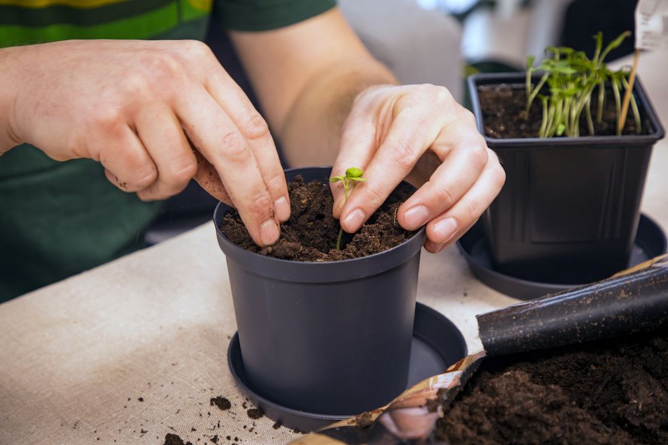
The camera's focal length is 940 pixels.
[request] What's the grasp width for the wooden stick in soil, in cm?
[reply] 0.5 centimetres
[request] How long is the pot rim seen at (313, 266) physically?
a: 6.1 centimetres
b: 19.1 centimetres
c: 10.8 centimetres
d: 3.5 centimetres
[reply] c
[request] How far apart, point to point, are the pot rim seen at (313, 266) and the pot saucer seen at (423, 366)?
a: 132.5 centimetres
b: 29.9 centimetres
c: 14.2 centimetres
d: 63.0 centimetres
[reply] c
